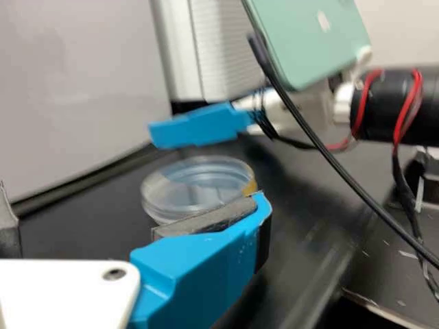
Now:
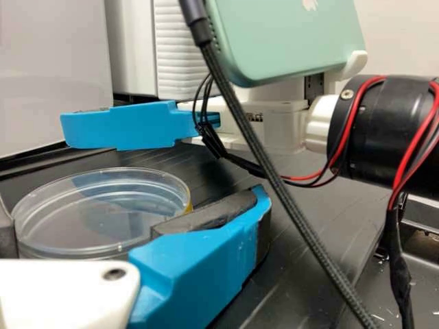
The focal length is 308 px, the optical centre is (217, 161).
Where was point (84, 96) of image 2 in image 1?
[147, 106]
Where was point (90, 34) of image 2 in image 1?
[149, 56]
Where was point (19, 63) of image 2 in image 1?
[102, 85]
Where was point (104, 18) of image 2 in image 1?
[157, 42]
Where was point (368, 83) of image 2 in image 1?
[373, 76]
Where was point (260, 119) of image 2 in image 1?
[300, 107]
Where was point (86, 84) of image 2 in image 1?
[148, 96]
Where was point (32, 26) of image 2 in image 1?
[109, 55]
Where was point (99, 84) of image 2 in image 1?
[157, 95]
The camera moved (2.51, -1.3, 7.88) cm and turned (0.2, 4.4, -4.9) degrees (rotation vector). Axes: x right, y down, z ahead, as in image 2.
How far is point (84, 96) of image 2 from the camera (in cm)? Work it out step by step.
Same point in image 1: (147, 106)
Lens distortion: small
With the camera's turn undone = (147, 106) rotated by (-0.2, -4.4, 4.9) degrees = (127, 99)
Disparity in x = 127 − 84 = 43 px
Pixels from centre = 127 − 217 = -90 px
Depth = (focal length × move right − pixels from centre × move ahead) / disparity = (308 × 2.51 − (-90) × 7.88) / 43 = (773.08 − (-709.2)) / 43 = 1482.28 / 43 = 34.5 cm
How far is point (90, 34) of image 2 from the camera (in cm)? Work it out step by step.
Same point in image 1: (149, 56)
Lens distortion: small
With the camera's turn undone = (149, 56) rotated by (-0.2, -4.4, 4.9) degrees = (133, 49)
Disparity in x = 133 − 90 = 43 px
Pixels from centre = 133 − 217 = -84 px
Depth = (focal length × move right − pixels from centre × move ahead) / disparity = (308 × 2.51 − (-84) × 7.88) / 43 = (773.08 − (-661.92)) / 43 = 1435 / 43 = 33.4 cm
